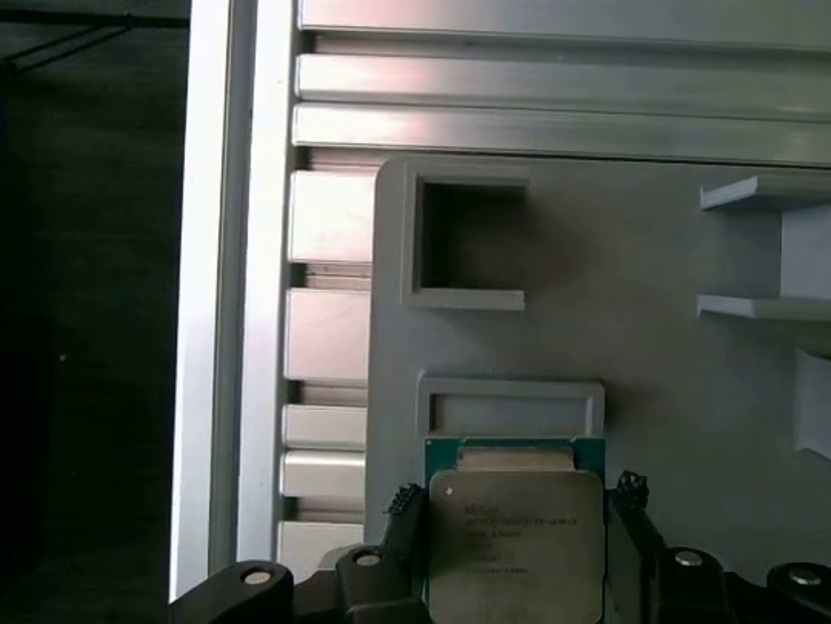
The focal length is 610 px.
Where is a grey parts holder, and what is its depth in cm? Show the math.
Position in the image: (825, 227)
Endpoints: (784, 319), (788, 176)
Apparent span = sqrt((788 - 784)^2 + (319 - 176)^2) = 143 px
Real span: about 3.9 cm
Distance from the camera = focal length * real span / apparent span = 610 * 3.9 / 143 = 16.6 cm
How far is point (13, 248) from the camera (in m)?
1.055
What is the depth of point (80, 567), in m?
1.044
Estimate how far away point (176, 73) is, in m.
1.054
